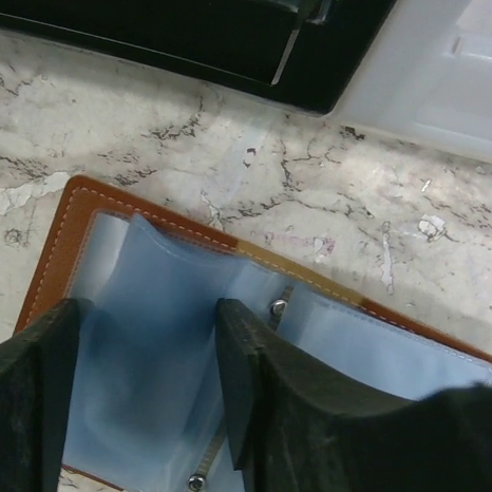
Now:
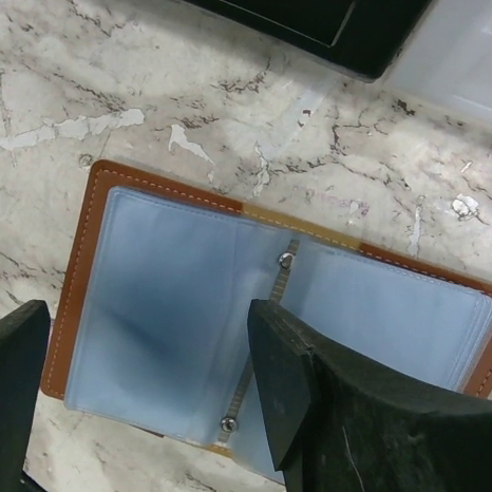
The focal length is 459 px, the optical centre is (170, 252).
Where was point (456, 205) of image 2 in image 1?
[423, 226]
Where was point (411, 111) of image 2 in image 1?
[360, 135]
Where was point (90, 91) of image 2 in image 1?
[4, 159]
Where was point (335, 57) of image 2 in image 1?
[278, 96]
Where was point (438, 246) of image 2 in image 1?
[412, 271]
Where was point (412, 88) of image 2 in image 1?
[367, 120]
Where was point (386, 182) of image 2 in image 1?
[348, 213]
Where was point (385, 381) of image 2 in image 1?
on the gripper
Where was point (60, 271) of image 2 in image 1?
hidden
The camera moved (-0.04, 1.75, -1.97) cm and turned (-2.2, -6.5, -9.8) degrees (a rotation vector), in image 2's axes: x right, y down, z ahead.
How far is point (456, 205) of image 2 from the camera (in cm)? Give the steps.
Match in image 1: (423, 226)
Lens distortion: small
Without the rotation = (423, 226) rotated by (2.2, 6.5, 9.8) degrees = (498, 257)
Disparity in y = 257 - 205 = 52 px
Pixels from centre = 257 - 252 = 5 px
Depth = (focal length · move down - pixels from centre · move ahead) / disparity = (459 · 1.75 - 5 · (-1.97)) / 52 = (803.25 - (-9.85)) / 52 = 813.1 / 52 = 15.6 cm
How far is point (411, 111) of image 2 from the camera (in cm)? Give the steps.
Match in image 1: (360, 135)
Lens distortion: small
Without the rotation = (360, 135) rotated by (2.2, 6.5, 9.8) degrees = (447, 150)
Disparity in y = 150 - 111 = 39 px
Pixels from centre = 150 - 252 = -102 px
Depth = (focal length · move down - pixels from centre · move ahead) / disparity = (459 · 1.75 - (-102) · (-1.97)) / 39 = (803.25 - 200.94) / 39 = 602.31 / 39 = 15.4 cm
